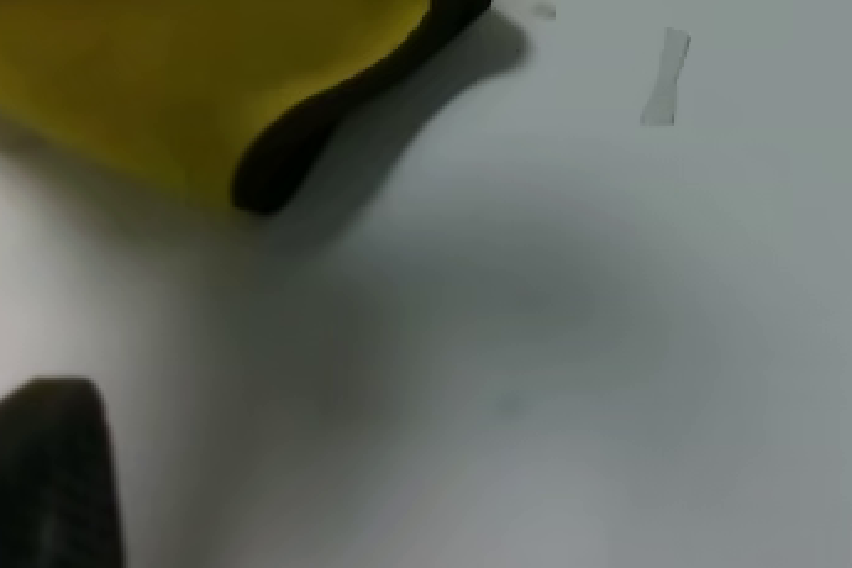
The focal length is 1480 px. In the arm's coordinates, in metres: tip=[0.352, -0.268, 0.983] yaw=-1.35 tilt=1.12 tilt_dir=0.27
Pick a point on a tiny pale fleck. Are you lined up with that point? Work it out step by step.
Tiny pale fleck: at (542, 13)
Where the gripper would land if it went straight down: below the picture
Offset right in the picture ~ -0.060 m
Offset up in the picture ~ 0.300 m
Picture right, in the arm's axes = (cos(yaw), sin(yaw)) = (cos(-1.35), sin(-1.35)) = (0.219, -0.976)
Picture up, in the arm's axes = (-sin(yaw), cos(yaw)) = (0.976, 0.219)
Move = offset right * picture right + offset up * picture up = -0.060 * (0.219, -0.976) + 0.300 * (0.976, 0.219) = (0.280, 0.124) m
Target = tip + move = (0.352, -0.268) + (0.280, 0.124) = (0.632, -0.144) m
Length of the move = sqrt(0.280**2 + 0.124**2) = 0.306 m
Lined up (within 0.02 m)? 0.306 >= 0.02, so no
